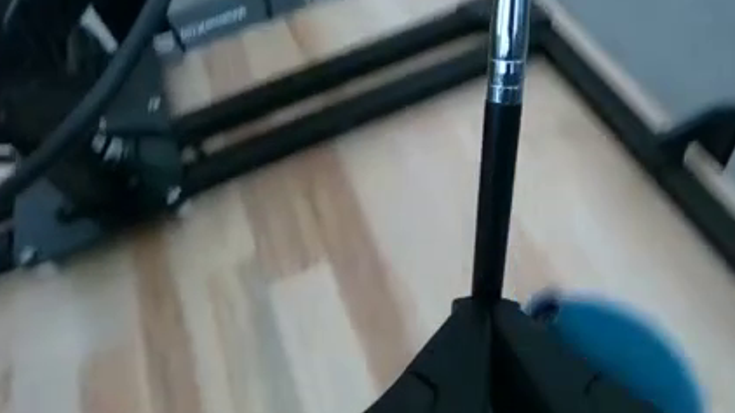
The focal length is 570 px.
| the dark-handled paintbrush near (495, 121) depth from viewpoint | 10.0 cm |
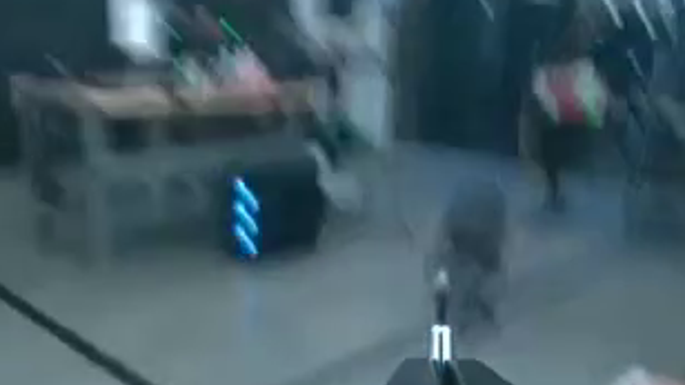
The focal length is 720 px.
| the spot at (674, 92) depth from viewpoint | 411.6 cm |
